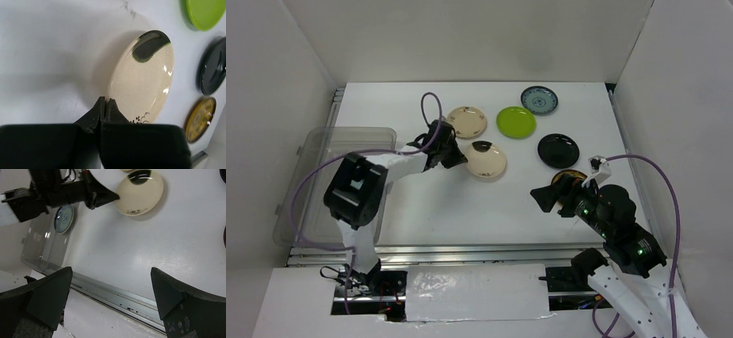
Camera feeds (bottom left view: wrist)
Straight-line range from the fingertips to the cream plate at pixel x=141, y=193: 361 millimeters.
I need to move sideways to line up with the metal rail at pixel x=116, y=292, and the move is 7 millimeters to the right.
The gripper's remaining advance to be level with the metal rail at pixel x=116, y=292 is 98 millimeters.
